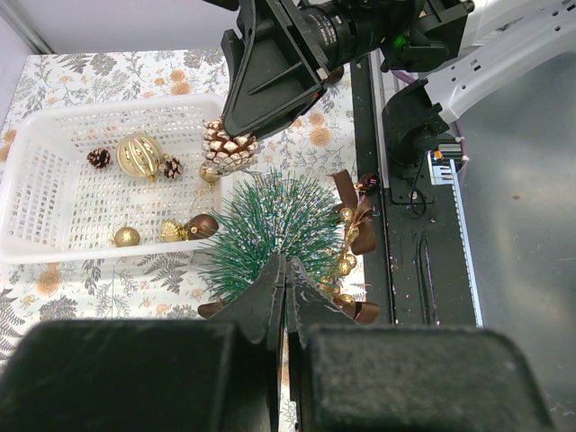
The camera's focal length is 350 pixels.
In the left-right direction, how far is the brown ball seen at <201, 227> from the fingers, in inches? left: 5.4 in
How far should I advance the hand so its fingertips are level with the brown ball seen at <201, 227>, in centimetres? approximately 26.5 cm
